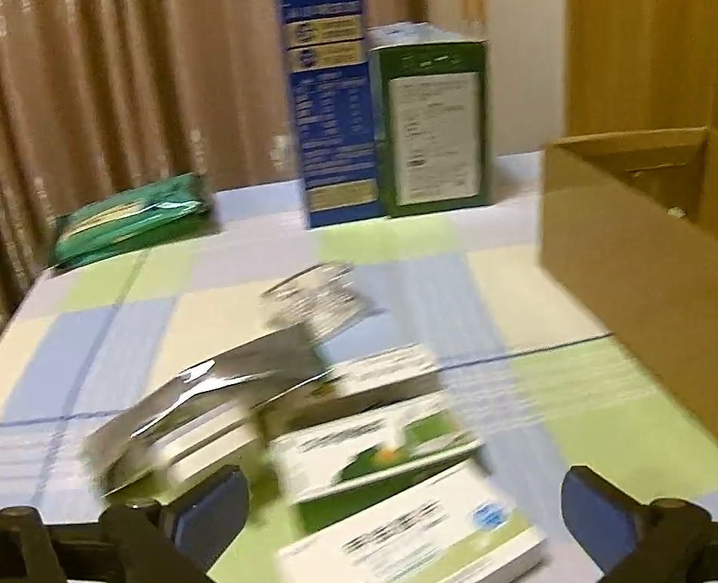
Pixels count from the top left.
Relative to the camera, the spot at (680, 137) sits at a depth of 48.1 centimetres.
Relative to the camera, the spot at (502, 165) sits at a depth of 74.8 centimetres.
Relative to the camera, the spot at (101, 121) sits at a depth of 130.8 centimetres.
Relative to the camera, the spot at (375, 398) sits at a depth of 36.3 centimetres.
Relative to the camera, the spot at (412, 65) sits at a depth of 54.3 centimetres.
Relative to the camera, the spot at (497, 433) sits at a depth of 34.4 centimetres.
